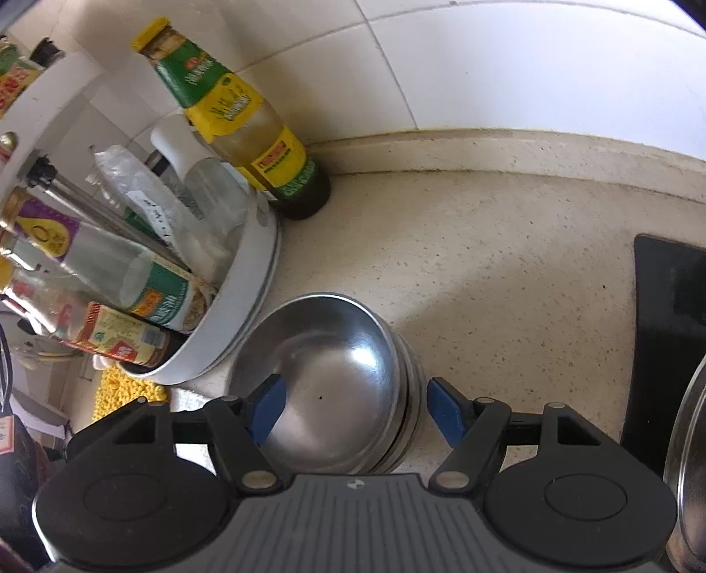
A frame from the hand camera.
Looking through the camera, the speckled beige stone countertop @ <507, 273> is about 9 inches away.
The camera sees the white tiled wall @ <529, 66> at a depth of 7 inches.
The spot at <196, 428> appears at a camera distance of 3 inches.
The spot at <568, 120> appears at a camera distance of 8 inches.
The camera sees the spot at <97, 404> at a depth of 16 inches.
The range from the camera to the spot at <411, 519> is 2 inches.
